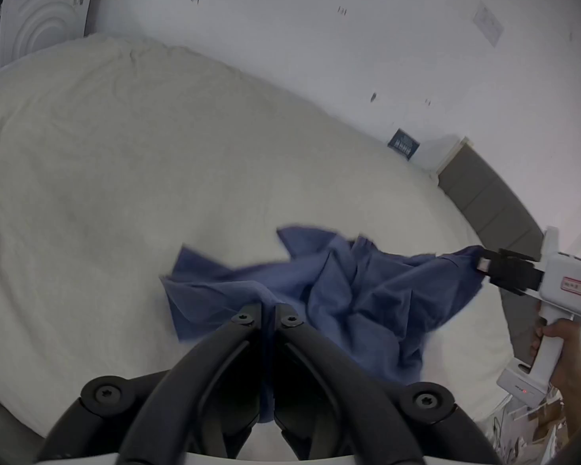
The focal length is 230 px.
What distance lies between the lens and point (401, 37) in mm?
689

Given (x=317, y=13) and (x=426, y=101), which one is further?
(x=426, y=101)

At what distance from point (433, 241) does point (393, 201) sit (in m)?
0.176

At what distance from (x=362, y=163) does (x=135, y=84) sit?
27.47 inches

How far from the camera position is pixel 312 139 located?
612mm

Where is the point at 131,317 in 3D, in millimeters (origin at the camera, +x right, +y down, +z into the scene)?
(-155, 90, 179)

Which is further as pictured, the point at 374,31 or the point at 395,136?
the point at 395,136

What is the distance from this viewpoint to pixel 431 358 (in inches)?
13.06

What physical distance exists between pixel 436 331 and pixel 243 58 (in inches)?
47.64

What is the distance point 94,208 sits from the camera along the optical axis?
0.206m

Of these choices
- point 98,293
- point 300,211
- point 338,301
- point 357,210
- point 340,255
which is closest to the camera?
point 98,293

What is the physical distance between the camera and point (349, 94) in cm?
93.7

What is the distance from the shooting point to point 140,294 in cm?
19.6

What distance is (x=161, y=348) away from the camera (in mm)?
179

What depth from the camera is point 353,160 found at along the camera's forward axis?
2.181ft

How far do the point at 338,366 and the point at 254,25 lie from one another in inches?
45.34

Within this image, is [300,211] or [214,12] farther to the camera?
[214,12]

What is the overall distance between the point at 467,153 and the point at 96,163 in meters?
1.477

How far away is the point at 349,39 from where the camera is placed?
735 mm

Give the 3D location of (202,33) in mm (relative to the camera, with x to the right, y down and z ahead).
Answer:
(-393, -913, 707)

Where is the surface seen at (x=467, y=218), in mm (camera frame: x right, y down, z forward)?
(838, -40, 861)

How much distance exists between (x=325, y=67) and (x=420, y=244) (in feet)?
2.831

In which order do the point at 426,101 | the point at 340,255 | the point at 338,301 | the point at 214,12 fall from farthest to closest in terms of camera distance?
1. the point at 426,101
2. the point at 214,12
3. the point at 340,255
4. the point at 338,301
